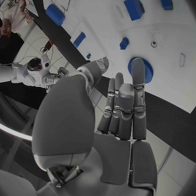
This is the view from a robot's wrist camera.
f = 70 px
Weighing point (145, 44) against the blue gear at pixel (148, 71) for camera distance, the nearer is point (145, 44).
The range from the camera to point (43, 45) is 944 millimeters.
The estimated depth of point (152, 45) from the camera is 76 millimeters.
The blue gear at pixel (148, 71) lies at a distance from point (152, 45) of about 40 millimeters.
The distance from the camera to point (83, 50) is 248 millimeters.
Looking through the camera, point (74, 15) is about 124 millimeters away.
